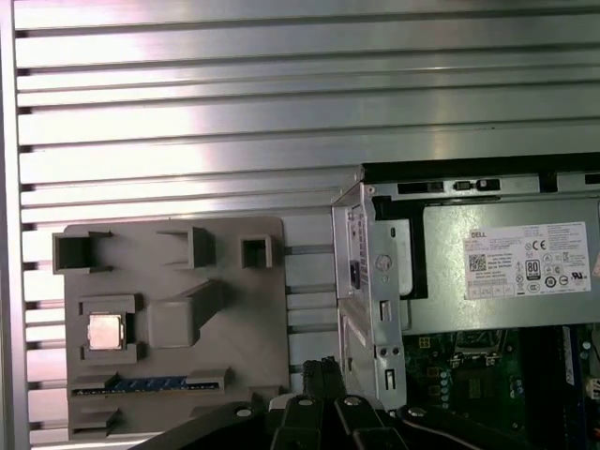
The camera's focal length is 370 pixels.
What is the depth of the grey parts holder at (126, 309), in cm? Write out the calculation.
Physical span ≈ 21.7 cm
Edge pixels: (67, 332), (286, 319)
Apparent span = sqrt((286 - 67)^2 + (332 - 319)^2) = 219 px
Distance from the camera = focal length * physical span / apparent span = 370 * 21.7 / 219 = 36.7 cm
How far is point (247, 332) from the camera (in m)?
0.37
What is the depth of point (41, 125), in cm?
37.7
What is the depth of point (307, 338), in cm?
37.5
